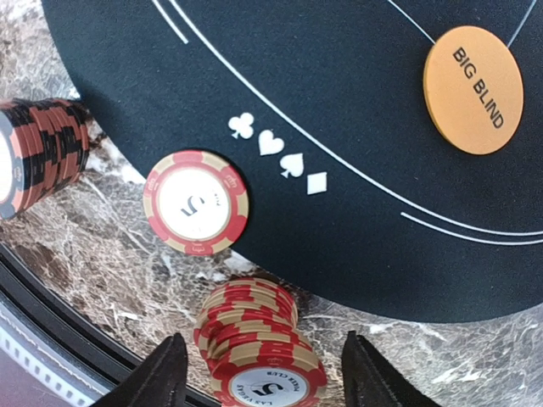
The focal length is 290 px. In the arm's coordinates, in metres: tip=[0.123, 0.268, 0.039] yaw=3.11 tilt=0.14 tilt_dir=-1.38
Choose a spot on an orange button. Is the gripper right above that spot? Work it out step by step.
Orange button: pixel (473, 92)
Going straight down, the gripper lands at: (264, 351)
Offset right in the image ≈ 0.076 m
Offset up in the image ≈ 0.090 m
Image right, in the arm's axes = (cos(yaw), sin(yaw)) = (cos(3.11), sin(3.11)) = (-1.000, 0.032)
Image up, in the arm's axes = (-sin(yaw), cos(yaw)) = (-0.032, -1.000)
Move = offset right · image right + offset up · image up = 0.076 · (-1.000, 0.032) + 0.090 · (-0.032, -1.000) = (-0.079, -0.088) m
Target = tip + move = (0.123, 0.268) + (-0.079, -0.088) = (0.044, 0.180) m
Distance to move = √((-0.079)² + (-0.088)²) = 0.118 m
Lined up (within 0.02 m)? 0.118 ≥ 0.02, so no
